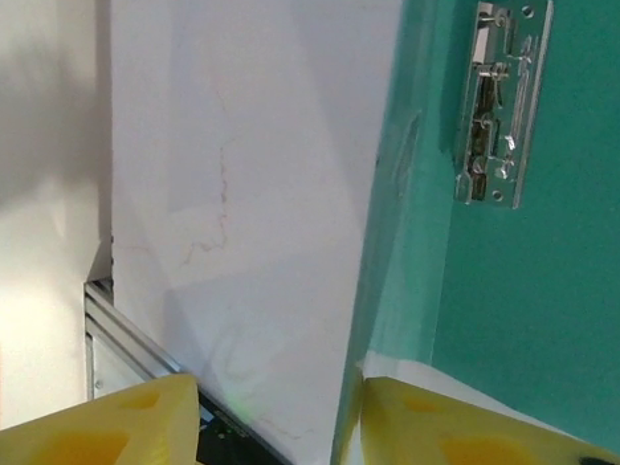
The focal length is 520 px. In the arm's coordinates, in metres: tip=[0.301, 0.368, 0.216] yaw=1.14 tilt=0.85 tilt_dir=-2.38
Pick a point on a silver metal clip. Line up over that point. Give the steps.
Silver metal clip: at (512, 28)
Where the gripper would land: (616, 228)
Gap right in the picture ≈ -0.053 m
Gap up in the picture ≈ 0.092 m
Picture right, in the arm's axes = (cos(yaw), sin(yaw)) = (cos(1.14), sin(1.14)) = (0.418, 0.909)
Picture up, in the arm's axes = (-sin(yaw), cos(yaw)) = (-0.909, 0.418)
Move = gap right × picture right + gap up × picture up = -0.053 × (0.418, 0.909) + 0.092 × (-0.909, 0.418) = (-0.106, -0.010) m
Goal = tip + move = (0.301, 0.368) + (-0.106, -0.010) = (0.195, 0.358) m
Distance to move = √((-0.106)² + (-0.010)²) = 0.106 m
Already lined up (within 0.02 m)? 0.106 ≥ 0.02, so no
